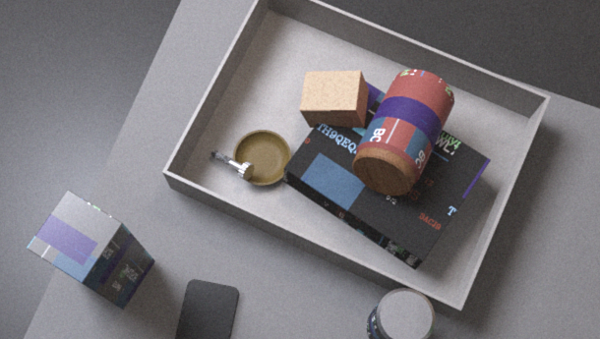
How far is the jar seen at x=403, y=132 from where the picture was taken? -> 93.8 cm.
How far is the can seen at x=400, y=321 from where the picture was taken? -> 89.1 cm.
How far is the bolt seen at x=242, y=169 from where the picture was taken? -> 102.5 cm.
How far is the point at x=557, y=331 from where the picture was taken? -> 101.1 cm.
